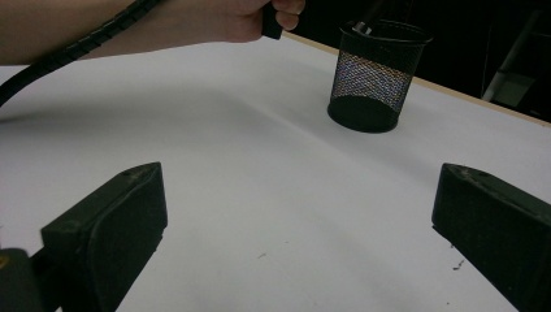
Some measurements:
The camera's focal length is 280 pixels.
Report the depth value at the cup. Answer: Depth: 260mm.
How broad is the cup? Answer: About 75mm.
How long is the cup in reality? Answer: My estimate is 119mm.
